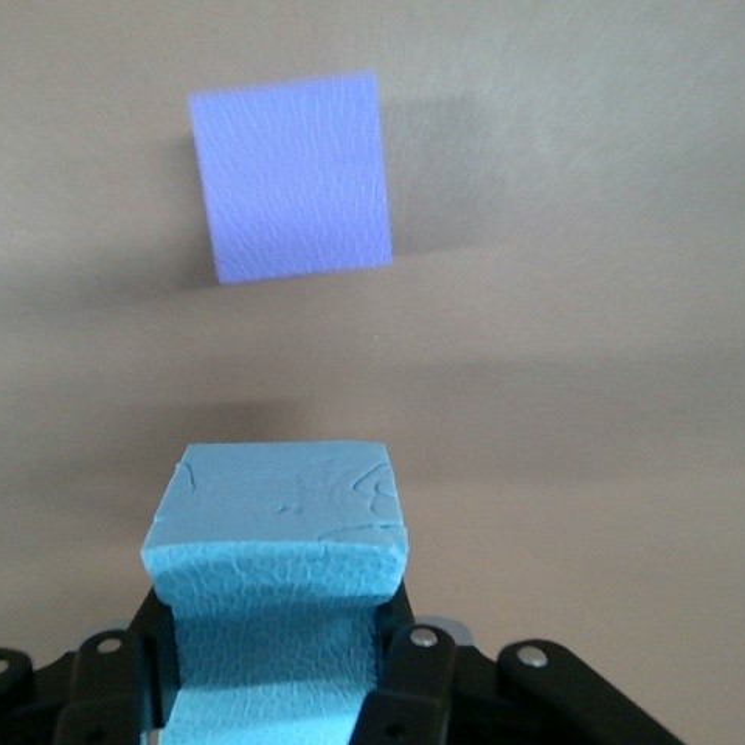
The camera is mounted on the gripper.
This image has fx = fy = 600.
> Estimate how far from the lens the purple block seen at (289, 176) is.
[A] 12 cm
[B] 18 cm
[B]
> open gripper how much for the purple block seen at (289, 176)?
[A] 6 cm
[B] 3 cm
[A]
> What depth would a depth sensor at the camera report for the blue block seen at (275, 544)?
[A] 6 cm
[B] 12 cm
[B]
